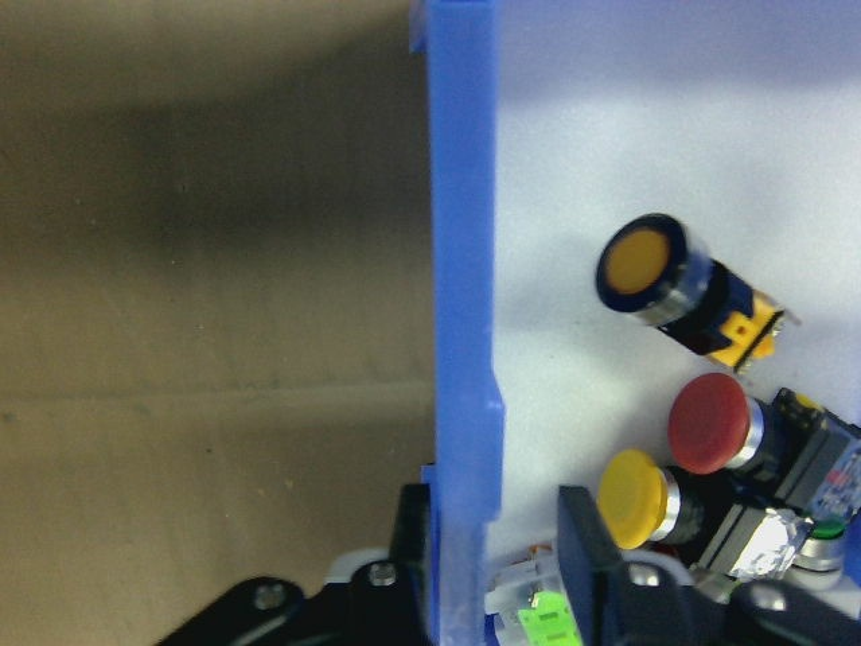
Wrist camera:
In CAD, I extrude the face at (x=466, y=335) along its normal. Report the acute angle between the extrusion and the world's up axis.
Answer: 4°.
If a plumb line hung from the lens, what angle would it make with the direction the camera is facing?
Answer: 20°.
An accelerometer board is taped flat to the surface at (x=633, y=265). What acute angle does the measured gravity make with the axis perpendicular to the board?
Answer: 62°.
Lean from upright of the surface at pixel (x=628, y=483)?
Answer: 10°.
